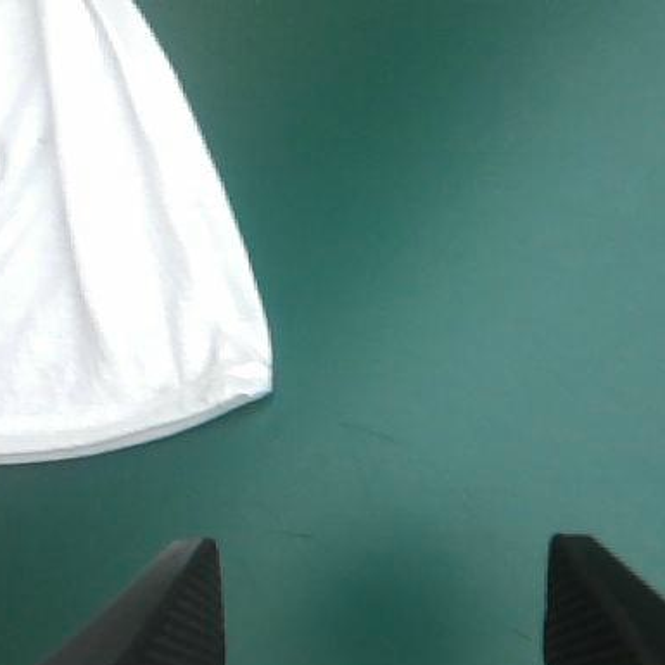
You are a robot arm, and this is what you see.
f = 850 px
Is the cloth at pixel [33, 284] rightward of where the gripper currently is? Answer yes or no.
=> no
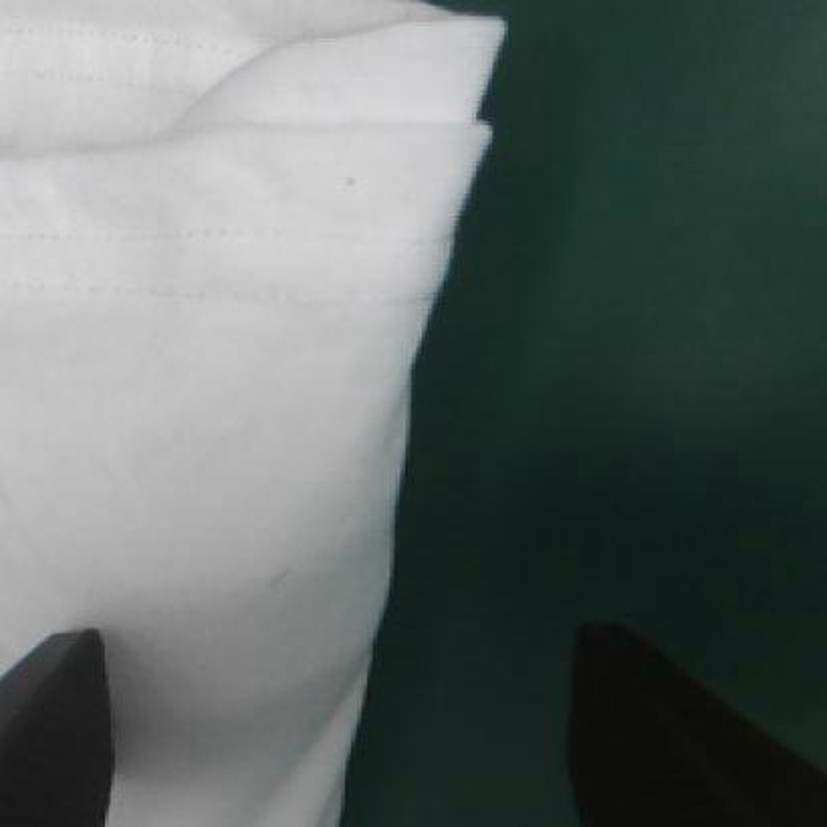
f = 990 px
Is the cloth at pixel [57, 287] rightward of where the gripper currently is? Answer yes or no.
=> no
